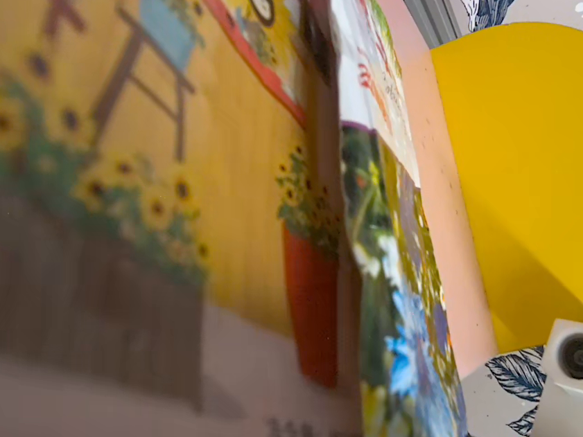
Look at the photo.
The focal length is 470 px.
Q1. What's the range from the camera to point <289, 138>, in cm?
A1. 9.1 cm

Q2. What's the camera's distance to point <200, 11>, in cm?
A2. 7.4 cm

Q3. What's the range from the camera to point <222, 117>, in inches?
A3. 2.9 in

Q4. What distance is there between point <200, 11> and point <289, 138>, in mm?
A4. 26 mm

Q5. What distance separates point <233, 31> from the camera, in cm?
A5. 8.2 cm

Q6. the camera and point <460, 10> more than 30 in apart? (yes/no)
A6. No

